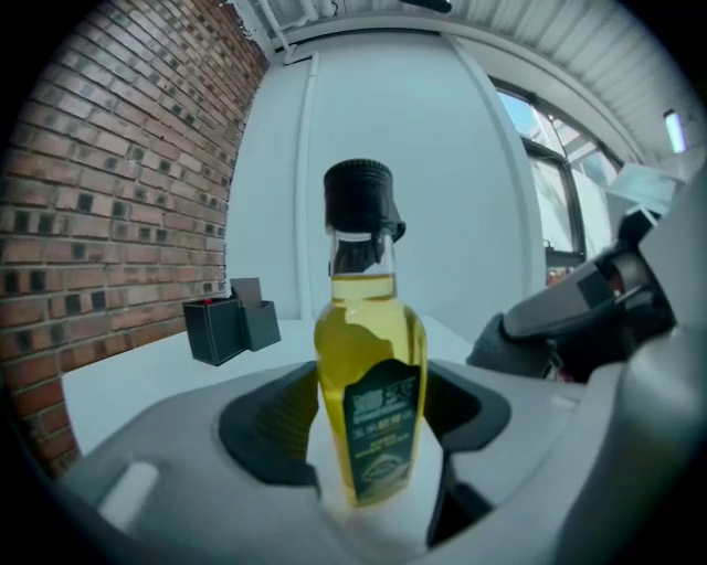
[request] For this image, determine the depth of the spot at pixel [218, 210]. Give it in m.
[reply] Approx. 0.557 m
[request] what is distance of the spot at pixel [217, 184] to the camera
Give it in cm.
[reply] Approx. 52.8 cm
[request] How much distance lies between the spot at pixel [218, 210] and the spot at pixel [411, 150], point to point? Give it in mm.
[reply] Approx. 826 mm
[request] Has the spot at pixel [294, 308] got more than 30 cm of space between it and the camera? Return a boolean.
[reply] True
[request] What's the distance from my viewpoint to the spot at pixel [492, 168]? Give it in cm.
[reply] Approx. 47.9 cm
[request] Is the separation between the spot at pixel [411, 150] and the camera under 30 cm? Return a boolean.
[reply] False
